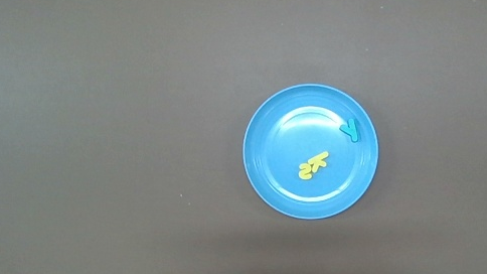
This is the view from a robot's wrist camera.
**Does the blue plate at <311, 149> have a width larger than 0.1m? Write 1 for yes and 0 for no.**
1

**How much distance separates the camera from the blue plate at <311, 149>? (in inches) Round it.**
23

